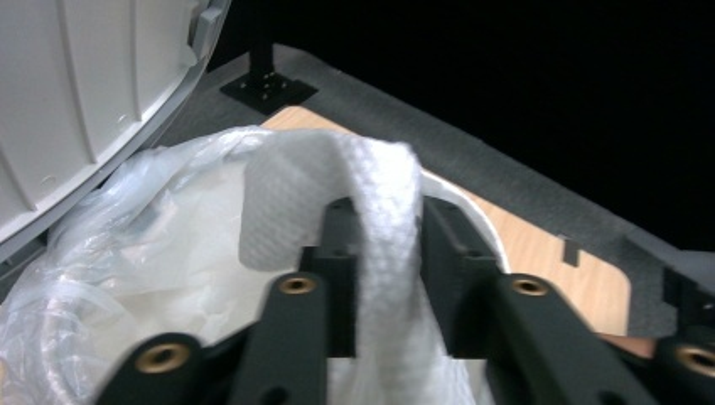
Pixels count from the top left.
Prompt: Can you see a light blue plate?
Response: nope

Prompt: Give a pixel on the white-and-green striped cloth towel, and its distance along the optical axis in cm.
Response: not found

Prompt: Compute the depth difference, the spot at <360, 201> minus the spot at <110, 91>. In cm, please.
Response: -5.2 centimeters

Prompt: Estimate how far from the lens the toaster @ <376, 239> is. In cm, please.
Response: not in the image

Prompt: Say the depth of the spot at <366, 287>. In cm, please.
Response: 9.5 centimeters

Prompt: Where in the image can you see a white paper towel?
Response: <338, 169>

